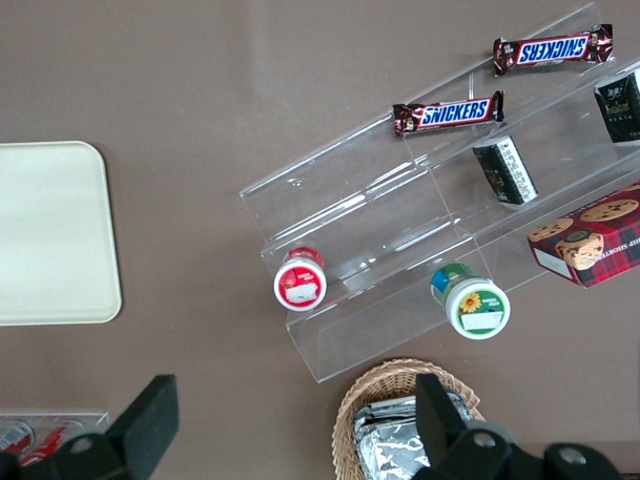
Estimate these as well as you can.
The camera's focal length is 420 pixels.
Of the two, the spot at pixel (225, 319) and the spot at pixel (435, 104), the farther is the spot at pixel (225, 319).
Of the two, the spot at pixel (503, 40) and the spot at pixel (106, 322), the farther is the spot at pixel (106, 322).
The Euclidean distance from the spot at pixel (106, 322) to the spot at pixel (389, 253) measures 16 inches.
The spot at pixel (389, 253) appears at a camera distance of 23 inches.
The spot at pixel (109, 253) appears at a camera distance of 23 inches.
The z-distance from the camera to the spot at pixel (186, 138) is 22 inches.
